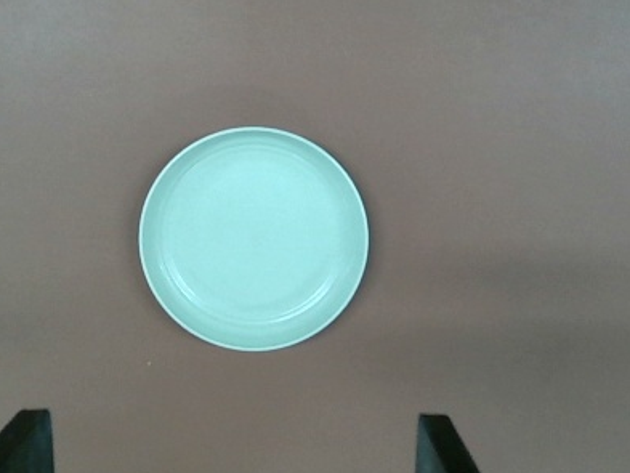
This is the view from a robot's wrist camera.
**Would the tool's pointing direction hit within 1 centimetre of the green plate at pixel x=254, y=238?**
no

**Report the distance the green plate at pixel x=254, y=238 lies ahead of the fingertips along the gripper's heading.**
395 millimetres more.

